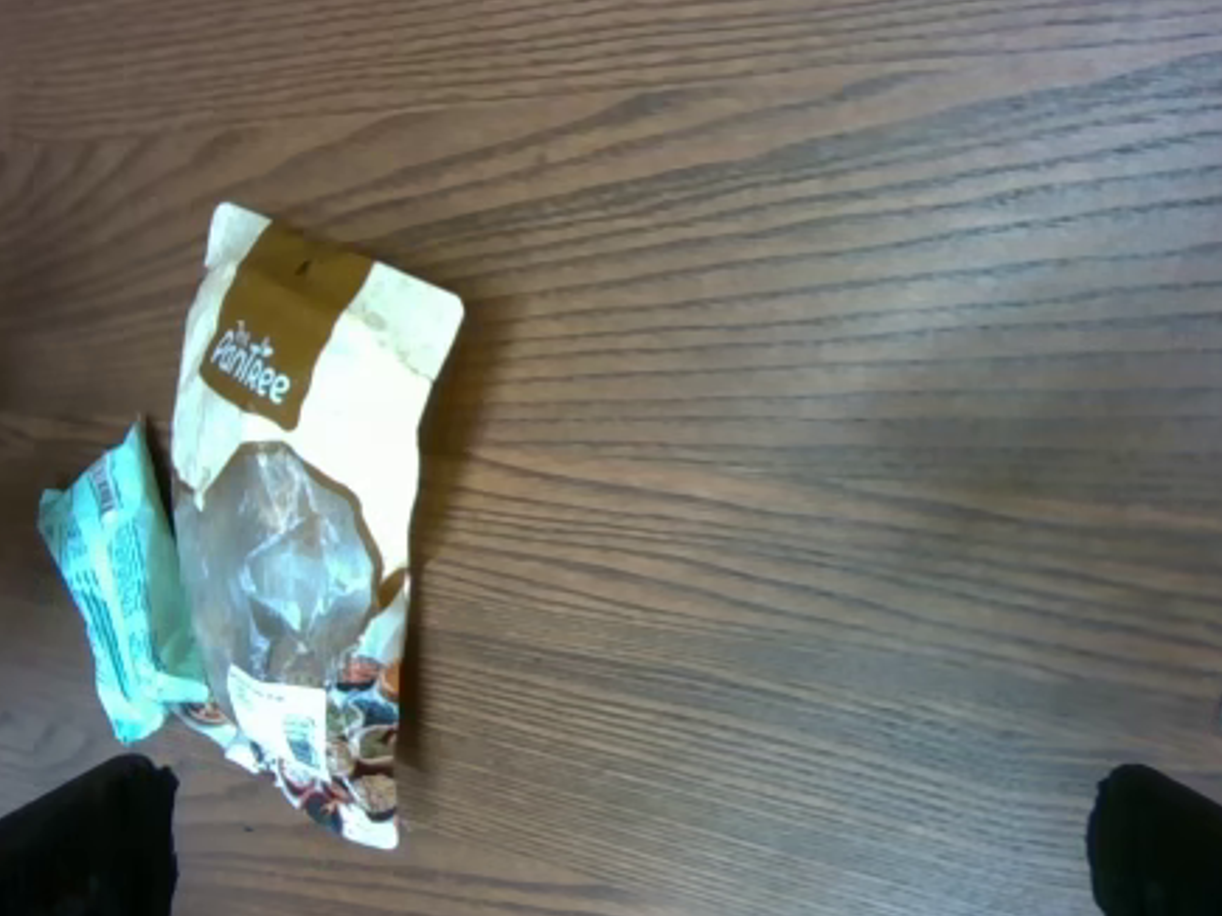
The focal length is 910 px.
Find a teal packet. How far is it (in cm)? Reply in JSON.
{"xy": [105, 529], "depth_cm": 38.9}
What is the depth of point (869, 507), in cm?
28.3
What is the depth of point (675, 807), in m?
0.33
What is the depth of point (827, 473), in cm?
28.7
